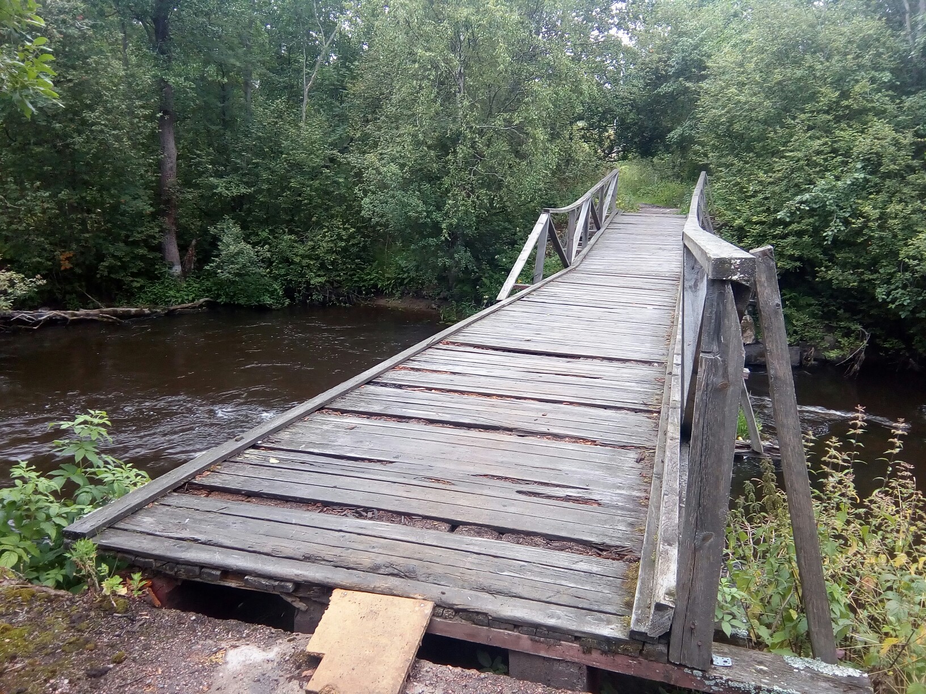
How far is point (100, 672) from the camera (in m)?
1.867
